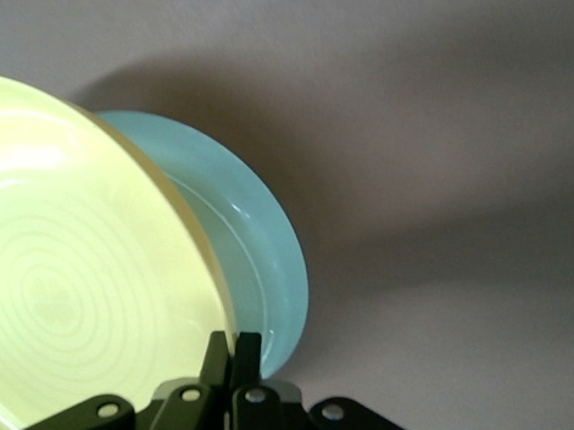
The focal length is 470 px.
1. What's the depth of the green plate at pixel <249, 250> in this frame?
22.4 centimeters.
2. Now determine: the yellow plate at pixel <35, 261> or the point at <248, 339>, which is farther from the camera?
The yellow plate at pixel <35, 261>.
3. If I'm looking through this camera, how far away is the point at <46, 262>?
19.3 centimeters.
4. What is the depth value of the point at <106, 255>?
18.2 centimeters.
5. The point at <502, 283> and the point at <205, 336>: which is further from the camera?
The point at <502, 283>.
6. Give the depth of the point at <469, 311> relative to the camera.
22.1 centimeters.
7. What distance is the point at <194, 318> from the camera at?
17.8 centimeters.
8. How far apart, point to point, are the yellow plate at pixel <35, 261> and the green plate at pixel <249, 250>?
9.2 centimeters.
